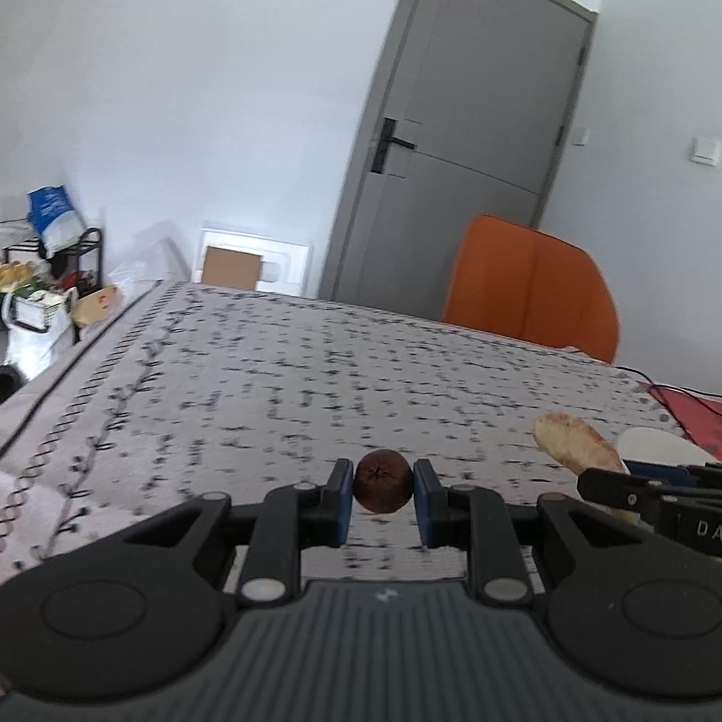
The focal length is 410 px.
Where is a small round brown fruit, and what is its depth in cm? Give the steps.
Location: (384, 480)
Edges: (383, 450), (383, 513)
Size in the image = 513 − 450 = 63 px
Physical size ≈ 2.1 cm
Distance from the camera = focal length × physical size ÷ size in the image = 410 × 2.1 ÷ 63 = 13.7 cm
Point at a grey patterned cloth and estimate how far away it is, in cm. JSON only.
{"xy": [202, 389], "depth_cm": 28.4}
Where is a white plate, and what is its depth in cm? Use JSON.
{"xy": [640, 445], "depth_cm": 32.8}
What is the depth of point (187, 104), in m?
1.24
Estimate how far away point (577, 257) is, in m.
0.87
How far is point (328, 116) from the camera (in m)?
1.38
